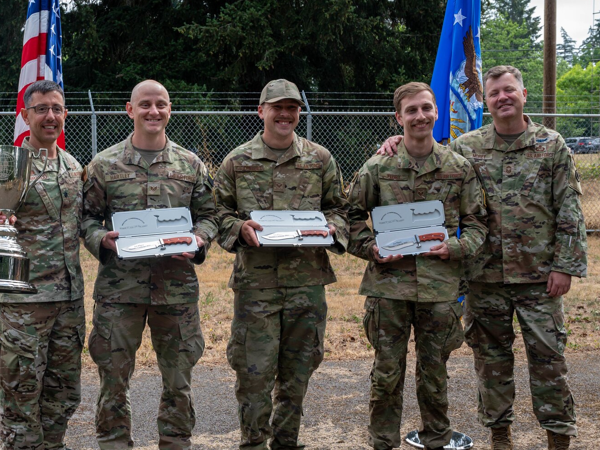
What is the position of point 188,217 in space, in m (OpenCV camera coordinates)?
(-0.58, -0.04, 3.78)

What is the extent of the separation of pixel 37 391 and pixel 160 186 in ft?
3.97

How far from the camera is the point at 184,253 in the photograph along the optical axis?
11.8ft

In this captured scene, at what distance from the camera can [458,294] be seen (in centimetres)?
406

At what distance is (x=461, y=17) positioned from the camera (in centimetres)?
573

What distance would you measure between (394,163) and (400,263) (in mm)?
568

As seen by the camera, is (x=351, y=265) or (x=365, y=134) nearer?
(x=351, y=265)

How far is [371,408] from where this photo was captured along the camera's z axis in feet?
13.5

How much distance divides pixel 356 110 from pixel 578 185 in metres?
12.8

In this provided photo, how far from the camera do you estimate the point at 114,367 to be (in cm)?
380

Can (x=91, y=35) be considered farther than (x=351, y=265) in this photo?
Yes

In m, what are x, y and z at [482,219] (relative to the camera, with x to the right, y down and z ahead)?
(1.06, -0.03, 4.20)

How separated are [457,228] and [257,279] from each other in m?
1.28

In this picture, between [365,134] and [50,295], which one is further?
[365,134]

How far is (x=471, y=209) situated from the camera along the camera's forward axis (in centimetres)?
408

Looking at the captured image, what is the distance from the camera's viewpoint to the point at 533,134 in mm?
4151

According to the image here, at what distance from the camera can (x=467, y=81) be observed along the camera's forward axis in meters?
5.74

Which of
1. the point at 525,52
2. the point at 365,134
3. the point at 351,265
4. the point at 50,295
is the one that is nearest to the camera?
the point at 50,295

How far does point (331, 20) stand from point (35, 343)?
11.9 meters

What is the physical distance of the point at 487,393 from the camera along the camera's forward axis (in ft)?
13.9

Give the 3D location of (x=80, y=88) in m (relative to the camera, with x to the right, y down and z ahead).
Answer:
(-4.94, -3.06, 16.11)

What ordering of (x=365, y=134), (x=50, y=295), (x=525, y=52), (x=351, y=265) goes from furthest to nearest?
(x=525, y=52) > (x=365, y=134) > (x=351, y=265) > (x=50, y=295)

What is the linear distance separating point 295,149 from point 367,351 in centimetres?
290
